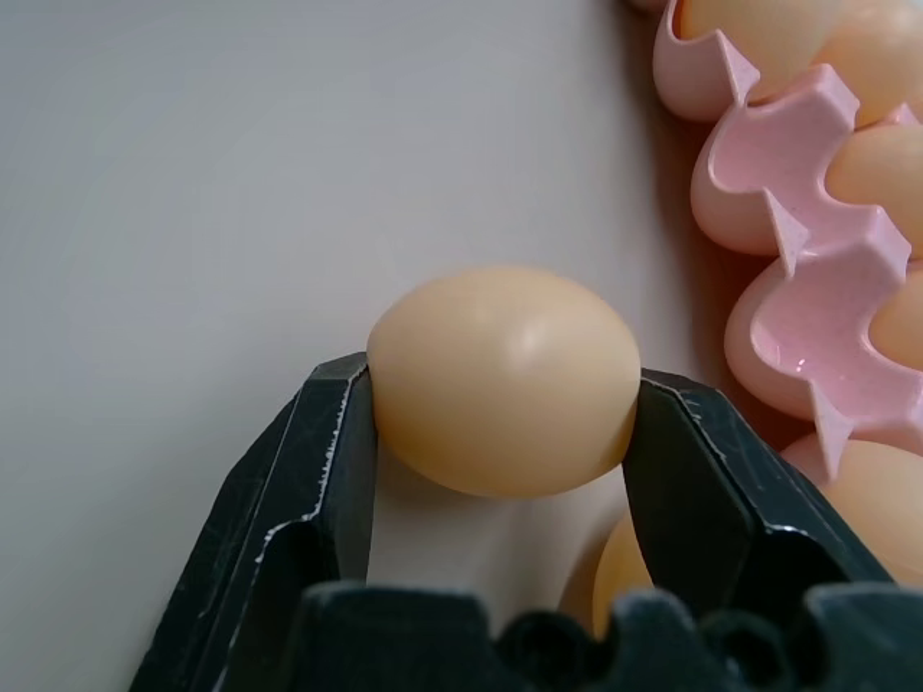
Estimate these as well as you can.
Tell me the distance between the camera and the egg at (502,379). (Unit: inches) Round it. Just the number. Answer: 3
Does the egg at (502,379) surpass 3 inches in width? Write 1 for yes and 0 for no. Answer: 0
